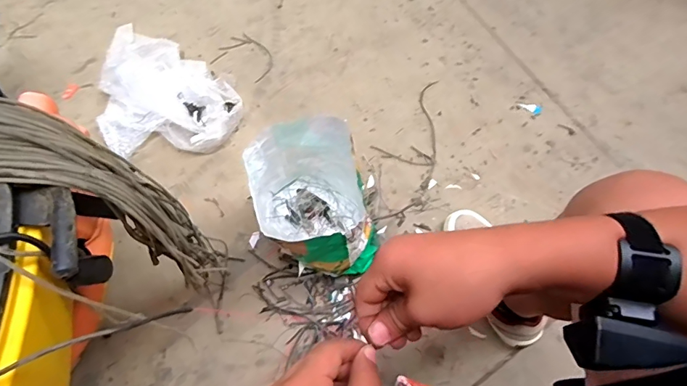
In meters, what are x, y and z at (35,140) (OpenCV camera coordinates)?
(-0.263, -0.045, 0.348)

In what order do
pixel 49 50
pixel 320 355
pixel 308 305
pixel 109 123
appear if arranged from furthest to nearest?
1. pixel 49 50
2. pixel 109 123
3. pixel 308 305
4. pixel 320 355

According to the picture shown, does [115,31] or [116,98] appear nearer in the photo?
[116,98]

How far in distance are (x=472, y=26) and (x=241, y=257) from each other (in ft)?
2.868

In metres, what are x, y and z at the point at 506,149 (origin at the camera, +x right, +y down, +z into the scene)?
(0.370, -0.101, 1.016)

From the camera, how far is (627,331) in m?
0.288

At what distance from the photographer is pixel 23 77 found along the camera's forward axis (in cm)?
109.3

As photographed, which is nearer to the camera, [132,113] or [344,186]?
[344,186]

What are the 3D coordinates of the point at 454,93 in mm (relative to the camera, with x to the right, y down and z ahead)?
(271, -246, 1083)

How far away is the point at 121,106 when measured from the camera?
3.388 feet

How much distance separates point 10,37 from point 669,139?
173.9 cm

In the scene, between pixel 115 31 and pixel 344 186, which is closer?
pixel 344 186

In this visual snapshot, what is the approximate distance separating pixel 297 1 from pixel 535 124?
743 millimetres

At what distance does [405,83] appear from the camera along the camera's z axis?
43.03 inches

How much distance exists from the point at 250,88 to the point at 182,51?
0.267 m

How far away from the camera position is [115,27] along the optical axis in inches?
48.80

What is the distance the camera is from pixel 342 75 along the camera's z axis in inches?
42.53

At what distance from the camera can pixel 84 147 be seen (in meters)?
0.400

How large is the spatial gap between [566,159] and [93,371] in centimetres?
107.4

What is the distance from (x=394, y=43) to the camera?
3.774ft

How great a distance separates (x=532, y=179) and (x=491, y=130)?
153 mm

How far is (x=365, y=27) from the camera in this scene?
1.189 meters

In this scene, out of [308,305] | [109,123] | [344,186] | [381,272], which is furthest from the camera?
[109,123]
